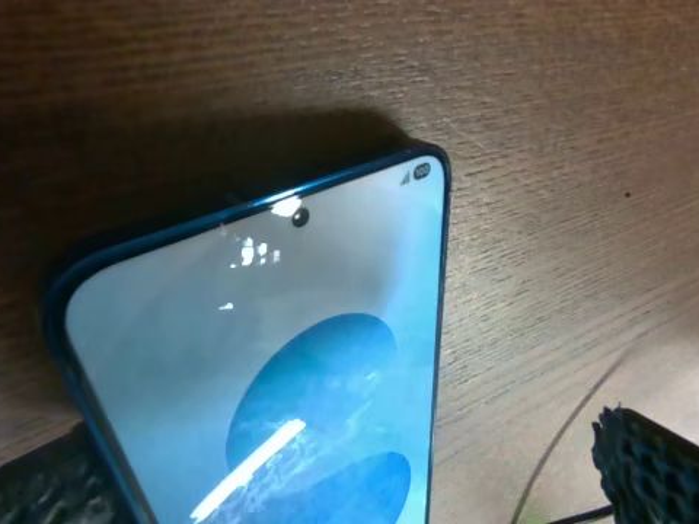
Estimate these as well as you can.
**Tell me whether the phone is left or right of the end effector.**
left

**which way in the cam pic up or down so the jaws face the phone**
up

